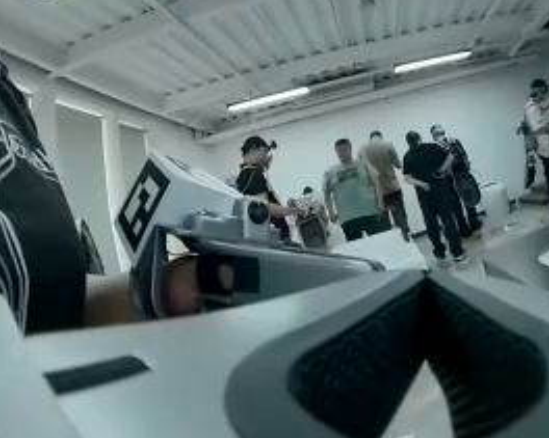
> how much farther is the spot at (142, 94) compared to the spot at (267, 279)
3.7 m.
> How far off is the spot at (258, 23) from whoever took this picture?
2.7 m.
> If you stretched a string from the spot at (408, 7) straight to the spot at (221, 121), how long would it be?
3.2 m.
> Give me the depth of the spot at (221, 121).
4.8 m.
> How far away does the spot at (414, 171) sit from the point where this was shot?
3.2 m.
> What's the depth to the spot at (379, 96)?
3.9 m.
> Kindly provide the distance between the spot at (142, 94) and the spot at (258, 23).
1.9 m.
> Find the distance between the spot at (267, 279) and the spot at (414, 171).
3.5 m.
